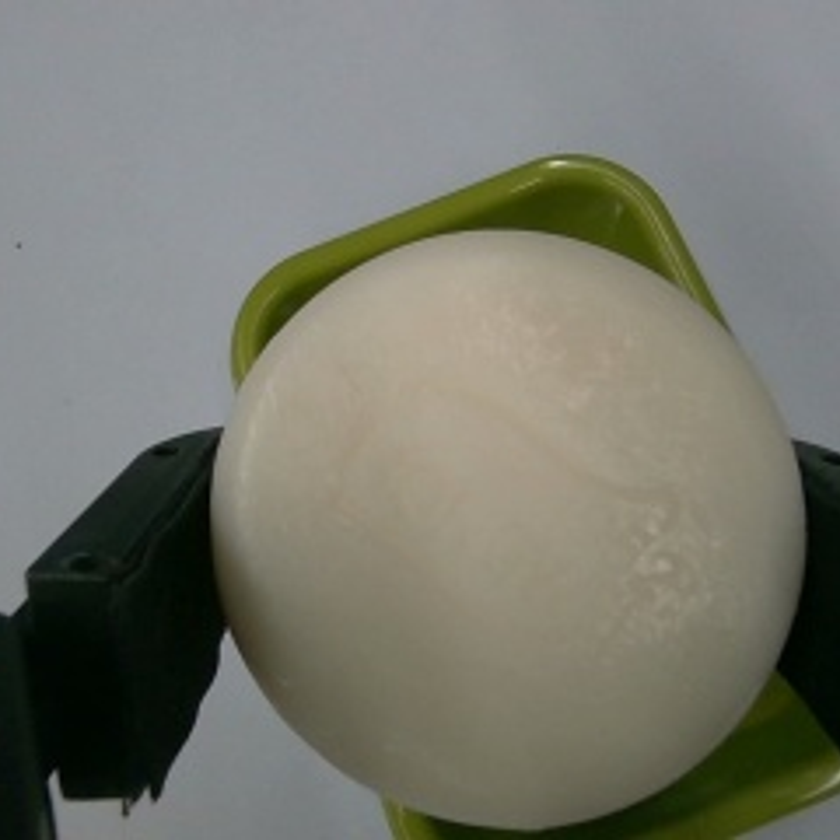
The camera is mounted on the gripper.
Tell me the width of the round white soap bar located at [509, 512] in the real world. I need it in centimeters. Approx. 6.0 centimeters
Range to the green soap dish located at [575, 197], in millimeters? Approx. 156 millimeters
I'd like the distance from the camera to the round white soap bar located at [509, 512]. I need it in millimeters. Approx. 72 millimeters
